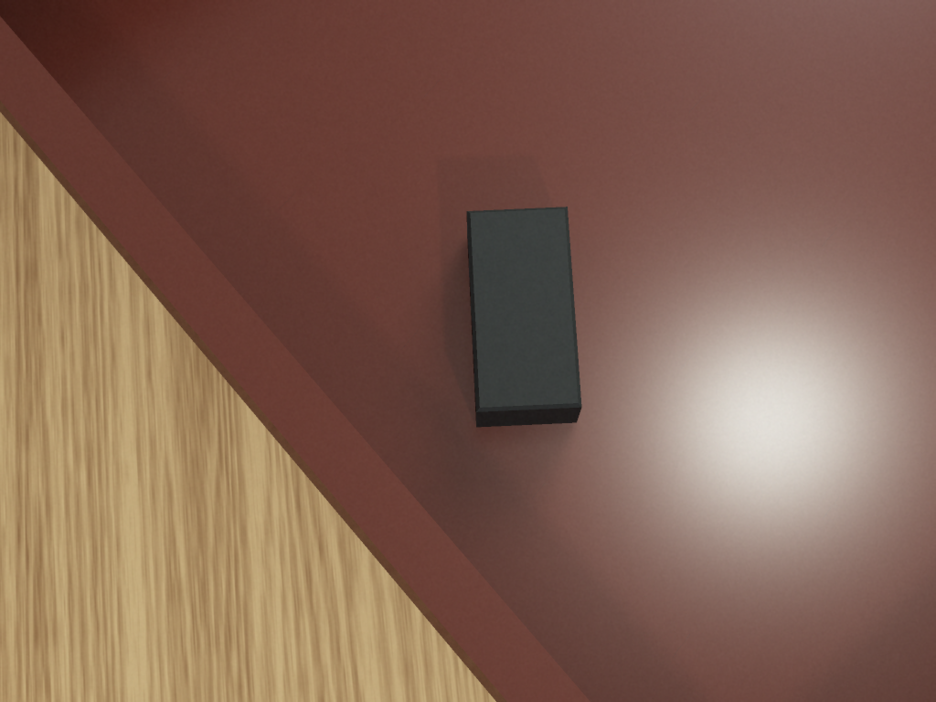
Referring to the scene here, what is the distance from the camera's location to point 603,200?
0.376 m

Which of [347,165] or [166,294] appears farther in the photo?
[347,165]

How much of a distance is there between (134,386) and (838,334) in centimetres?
19.7

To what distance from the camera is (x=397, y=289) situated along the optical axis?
0.369 metres

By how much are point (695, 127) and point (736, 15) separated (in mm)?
39

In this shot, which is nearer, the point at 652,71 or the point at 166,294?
the point at 166,294

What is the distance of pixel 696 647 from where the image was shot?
341 mm

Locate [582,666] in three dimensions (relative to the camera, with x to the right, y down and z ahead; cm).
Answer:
(3.0, 8.2, 33.9)

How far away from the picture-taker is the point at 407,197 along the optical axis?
376 mm

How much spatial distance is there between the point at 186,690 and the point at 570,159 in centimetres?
18.2

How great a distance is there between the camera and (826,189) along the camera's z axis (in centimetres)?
37.6

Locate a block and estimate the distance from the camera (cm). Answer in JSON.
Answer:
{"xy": [523, 317], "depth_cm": 34.5}

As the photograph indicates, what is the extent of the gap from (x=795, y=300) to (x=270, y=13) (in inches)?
6.99

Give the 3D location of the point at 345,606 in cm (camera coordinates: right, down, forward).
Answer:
(-3.3, 6.8, 34.7)

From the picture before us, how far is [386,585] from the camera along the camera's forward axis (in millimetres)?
349

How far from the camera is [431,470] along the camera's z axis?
1.162ft

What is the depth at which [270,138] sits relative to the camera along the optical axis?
38.2 centimetres

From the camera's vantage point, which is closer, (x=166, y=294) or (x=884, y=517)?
(x=166, y=294)
